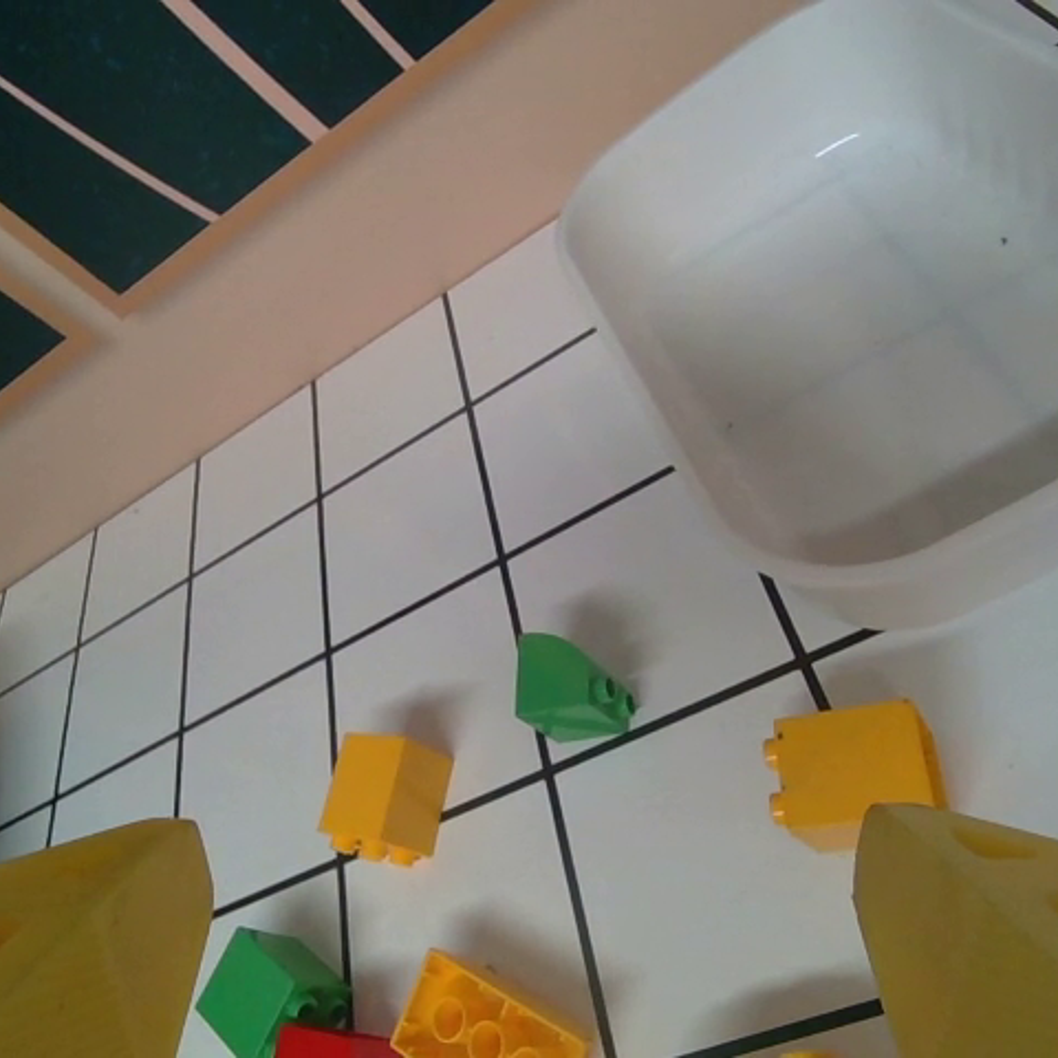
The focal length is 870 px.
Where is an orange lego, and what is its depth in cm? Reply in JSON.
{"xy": [389, 787], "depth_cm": 31.6}
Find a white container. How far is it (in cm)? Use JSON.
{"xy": [893, 265], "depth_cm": 34.3}
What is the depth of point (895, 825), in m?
0.084
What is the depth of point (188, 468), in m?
0.568
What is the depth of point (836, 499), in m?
0.309
